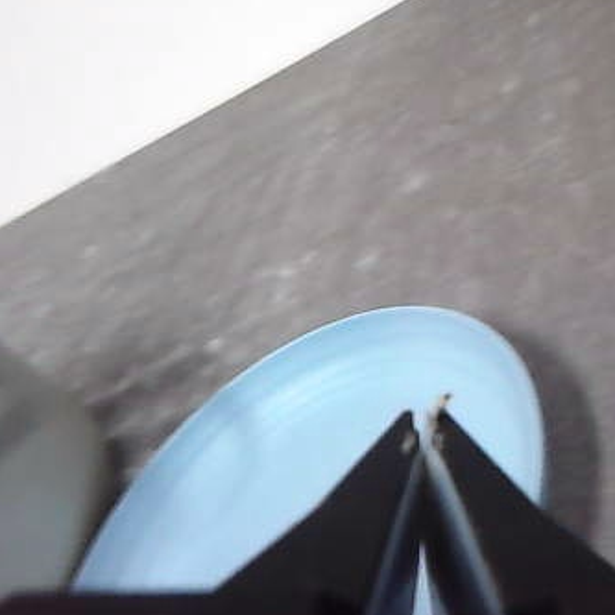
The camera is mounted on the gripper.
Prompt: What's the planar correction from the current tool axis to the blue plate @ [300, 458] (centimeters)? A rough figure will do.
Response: Move the gripper 5 cm left and 12 cm down.

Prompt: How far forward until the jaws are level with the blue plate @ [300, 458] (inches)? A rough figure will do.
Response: 7 in more.

